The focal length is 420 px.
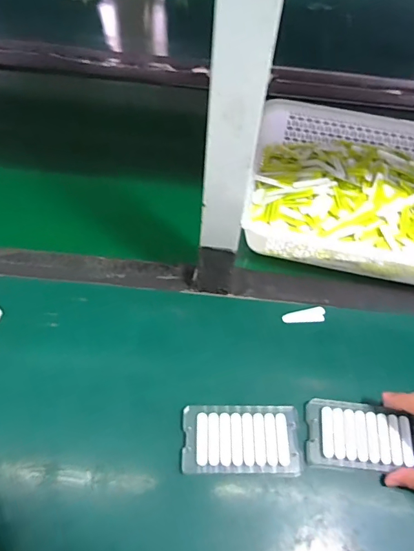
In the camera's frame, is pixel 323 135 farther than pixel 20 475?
Yes

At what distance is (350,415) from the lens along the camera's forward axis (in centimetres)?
45.2

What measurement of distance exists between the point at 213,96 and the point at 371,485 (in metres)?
0.397

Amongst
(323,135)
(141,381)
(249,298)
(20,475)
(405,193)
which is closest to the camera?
(20,475)

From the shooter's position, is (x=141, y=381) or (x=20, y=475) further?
(x=141, y=381)

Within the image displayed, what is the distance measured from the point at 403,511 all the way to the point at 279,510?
4.94 inches

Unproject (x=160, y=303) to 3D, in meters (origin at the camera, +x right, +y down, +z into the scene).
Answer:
(-0.058, 0.035, 0.526)

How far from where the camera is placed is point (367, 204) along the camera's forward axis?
57.7 cm

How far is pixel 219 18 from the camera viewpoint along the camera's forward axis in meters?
0.276

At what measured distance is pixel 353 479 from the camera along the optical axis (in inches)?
16.59

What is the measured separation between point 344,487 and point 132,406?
0.778 ft

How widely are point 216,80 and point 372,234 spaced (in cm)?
32.9

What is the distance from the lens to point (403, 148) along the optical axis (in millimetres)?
655

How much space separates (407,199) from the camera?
58.4cm

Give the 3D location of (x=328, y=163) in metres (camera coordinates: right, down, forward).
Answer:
(0.177, -0.162, 0.624)

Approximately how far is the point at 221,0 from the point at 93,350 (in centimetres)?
36.8

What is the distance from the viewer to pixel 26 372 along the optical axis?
0.475m

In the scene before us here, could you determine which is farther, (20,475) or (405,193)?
(405,193)

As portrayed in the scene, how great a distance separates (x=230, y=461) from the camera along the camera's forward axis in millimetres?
421

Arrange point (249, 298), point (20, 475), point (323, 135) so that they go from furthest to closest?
1. point (323, 135)
2. point (249, 298)
3. point (20, 475)

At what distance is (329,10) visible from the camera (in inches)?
38.89

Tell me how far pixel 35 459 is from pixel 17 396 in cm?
7.2

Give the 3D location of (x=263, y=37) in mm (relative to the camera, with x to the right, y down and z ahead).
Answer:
(37, -155, 284)
